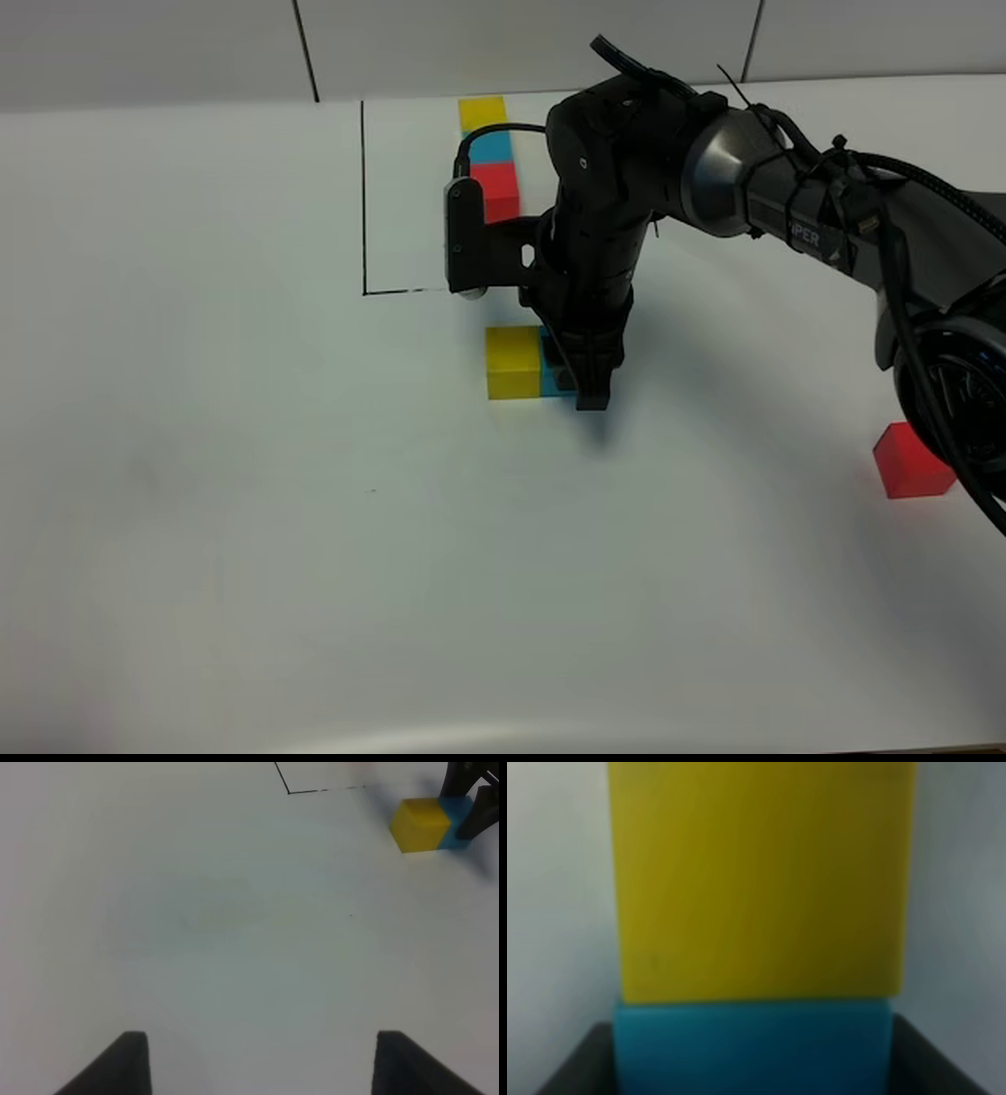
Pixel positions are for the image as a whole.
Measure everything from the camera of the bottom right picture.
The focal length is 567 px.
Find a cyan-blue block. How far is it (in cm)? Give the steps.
Position in the image: (752, 1072)
Edges: (617, 1078), (887, 1078)
Span in the image = 887 - 617 = 270 px
Physical span ≈ 4.3 cm
Depth = focal length * physical span / span in the image = 567 * 4.3 / 270 = 9.0 cm
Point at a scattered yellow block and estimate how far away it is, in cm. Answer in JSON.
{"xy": [762, 851], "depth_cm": 9.1}
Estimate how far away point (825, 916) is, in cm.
9.5
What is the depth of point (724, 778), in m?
0.088
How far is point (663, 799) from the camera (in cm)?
8.9
